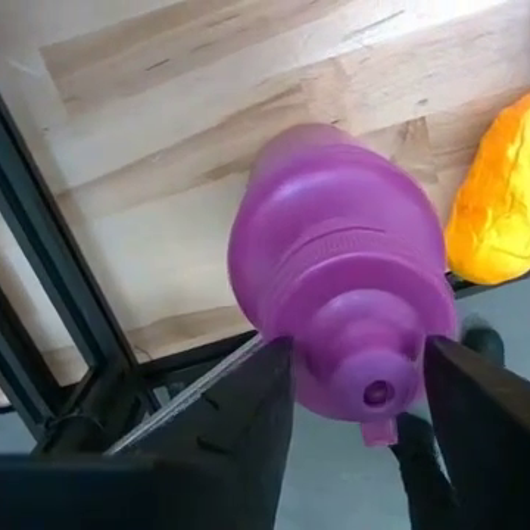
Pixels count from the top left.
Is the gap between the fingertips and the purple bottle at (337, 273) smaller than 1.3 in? yes
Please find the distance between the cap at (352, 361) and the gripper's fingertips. 0.5 in
